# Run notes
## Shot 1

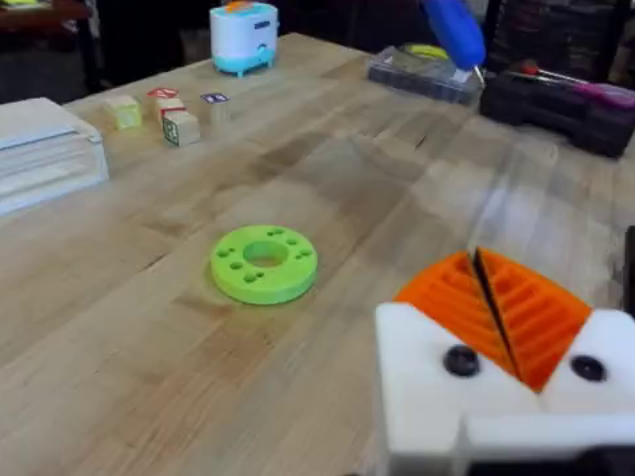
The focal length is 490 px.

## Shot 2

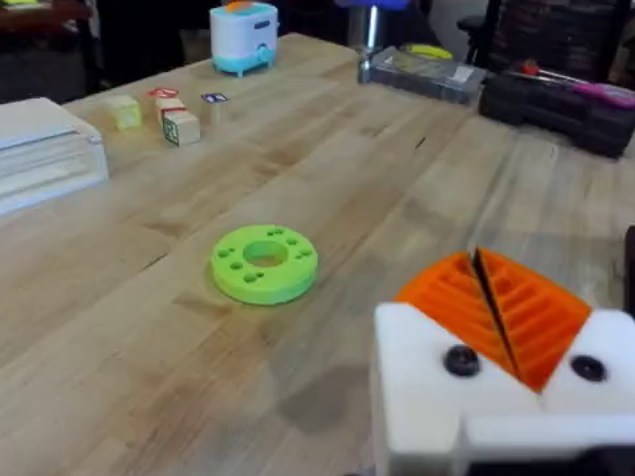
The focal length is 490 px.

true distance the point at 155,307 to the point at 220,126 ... 33.6 cm.
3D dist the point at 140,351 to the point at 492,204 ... 40.5 cm.
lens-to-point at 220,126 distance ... 65.3 cm.
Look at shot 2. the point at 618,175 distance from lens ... 65.0 cm.
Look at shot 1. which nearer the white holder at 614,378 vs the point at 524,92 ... The white holder at 614,378.
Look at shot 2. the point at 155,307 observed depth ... 38.3 cm.
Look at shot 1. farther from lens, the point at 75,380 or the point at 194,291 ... The point at 194,291.
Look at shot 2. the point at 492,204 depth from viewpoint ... 55.5 cm.
